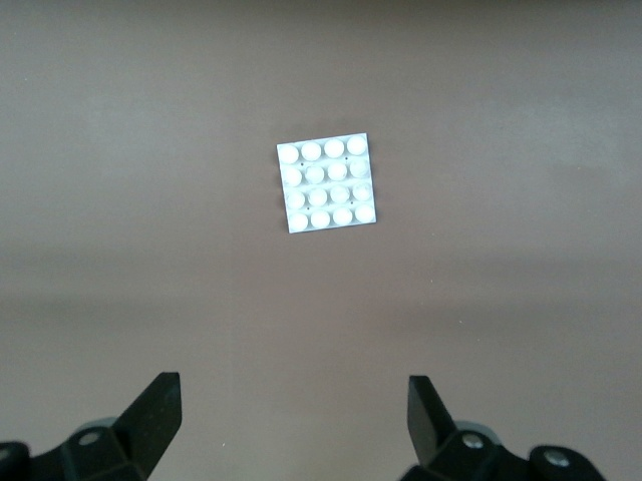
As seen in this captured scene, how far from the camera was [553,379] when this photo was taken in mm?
595

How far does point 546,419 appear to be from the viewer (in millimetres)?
603

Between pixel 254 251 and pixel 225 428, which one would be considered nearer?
pixel 254 251

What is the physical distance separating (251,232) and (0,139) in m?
0.379

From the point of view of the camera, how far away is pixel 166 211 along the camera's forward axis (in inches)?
22.18

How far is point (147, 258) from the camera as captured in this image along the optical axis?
573 millimetres

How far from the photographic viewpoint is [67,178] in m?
0.556

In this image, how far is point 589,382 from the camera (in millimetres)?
595

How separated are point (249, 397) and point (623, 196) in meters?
0.631

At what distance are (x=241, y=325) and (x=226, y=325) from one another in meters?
0.023

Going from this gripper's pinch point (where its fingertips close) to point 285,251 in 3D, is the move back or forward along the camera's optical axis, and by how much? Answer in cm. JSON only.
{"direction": "forward", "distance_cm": 40.8}

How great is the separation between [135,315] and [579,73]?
28.60 inches

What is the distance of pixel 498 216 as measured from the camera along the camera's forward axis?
22.09 inches

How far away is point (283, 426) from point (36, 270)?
44.5cm

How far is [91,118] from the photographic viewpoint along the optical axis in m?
0.543

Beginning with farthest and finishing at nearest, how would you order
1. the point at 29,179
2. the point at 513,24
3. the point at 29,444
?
the point at 29,444 > the point at 29,179 > the point at 513,24

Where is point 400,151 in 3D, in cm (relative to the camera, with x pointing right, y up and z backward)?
(10.9, 12.8, -54.9)

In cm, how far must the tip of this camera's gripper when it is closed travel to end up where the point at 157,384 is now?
5.6

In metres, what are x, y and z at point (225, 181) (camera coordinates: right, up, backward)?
(-0.141, 0.087, -0.557)

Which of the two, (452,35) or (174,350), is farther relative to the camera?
(174,350)

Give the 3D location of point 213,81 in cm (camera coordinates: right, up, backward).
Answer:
(-15.3, 22.3, -53.6)

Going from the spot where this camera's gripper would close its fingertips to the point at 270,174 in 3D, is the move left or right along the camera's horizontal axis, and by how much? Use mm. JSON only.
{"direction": "left", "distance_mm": 65}

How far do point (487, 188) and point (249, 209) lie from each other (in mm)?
344

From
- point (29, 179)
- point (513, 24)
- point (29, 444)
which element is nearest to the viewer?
point (513, 24)

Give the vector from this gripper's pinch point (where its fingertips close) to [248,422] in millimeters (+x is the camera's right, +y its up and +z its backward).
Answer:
(-108, -225, -445)

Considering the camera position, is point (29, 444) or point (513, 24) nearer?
point (513, 24)

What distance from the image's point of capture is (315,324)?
0.587 meters
